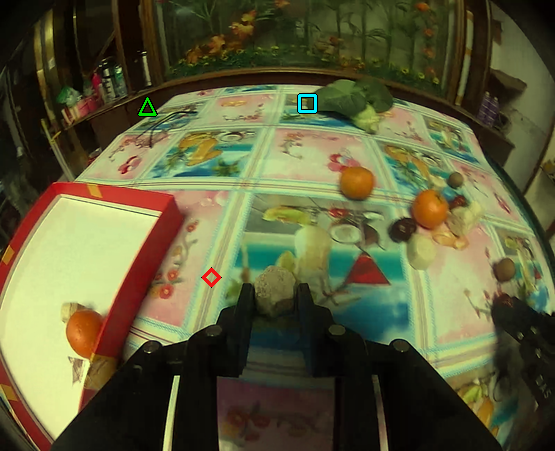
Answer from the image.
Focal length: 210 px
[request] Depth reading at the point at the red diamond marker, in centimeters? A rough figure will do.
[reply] 14
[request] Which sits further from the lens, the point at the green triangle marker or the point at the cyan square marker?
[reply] point at the green triangle marker
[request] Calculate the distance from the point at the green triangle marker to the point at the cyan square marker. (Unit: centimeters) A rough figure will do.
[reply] 125
